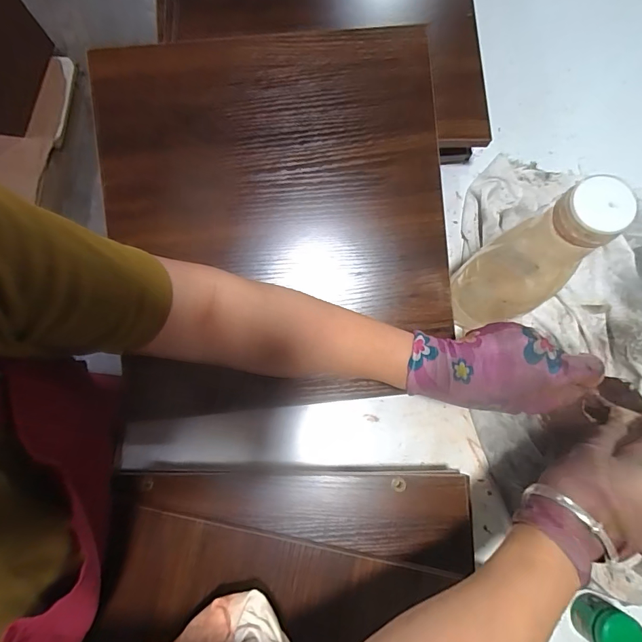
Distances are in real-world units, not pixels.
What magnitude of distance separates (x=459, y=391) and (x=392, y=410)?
0.392ft

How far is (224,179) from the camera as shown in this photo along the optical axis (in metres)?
0.41

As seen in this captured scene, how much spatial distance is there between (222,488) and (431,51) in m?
0.51

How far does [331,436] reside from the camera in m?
0.43

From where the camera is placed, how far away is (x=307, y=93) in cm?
41.6

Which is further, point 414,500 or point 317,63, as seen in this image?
point 317,63

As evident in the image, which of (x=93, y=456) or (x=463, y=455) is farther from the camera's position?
(x=463, y=455)

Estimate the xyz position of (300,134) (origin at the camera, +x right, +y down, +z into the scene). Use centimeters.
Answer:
(-2.1, -19.4, 41.7)

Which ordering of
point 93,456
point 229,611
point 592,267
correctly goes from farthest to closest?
point 592,267
point 93,456
point 229,611

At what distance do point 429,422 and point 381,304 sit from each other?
5.51 inches

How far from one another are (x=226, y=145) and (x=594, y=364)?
1.279 feet

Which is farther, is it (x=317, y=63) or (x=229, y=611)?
(x=317, y=63)

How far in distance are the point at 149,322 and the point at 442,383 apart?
231 millimetres

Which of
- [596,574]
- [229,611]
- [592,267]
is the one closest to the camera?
[229,611]

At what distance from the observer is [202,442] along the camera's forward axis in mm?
427

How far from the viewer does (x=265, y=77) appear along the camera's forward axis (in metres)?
0.41

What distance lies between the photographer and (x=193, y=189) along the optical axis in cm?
41.6

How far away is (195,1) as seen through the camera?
0.49 m

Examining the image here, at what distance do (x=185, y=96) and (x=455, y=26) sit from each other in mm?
322

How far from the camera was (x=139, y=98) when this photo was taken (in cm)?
41.4

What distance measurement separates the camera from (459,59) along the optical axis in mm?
462

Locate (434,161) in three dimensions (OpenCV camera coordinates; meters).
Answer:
(0.118, -0.166, 0.416)

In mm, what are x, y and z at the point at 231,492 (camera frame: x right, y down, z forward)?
(-79, 151, 352)
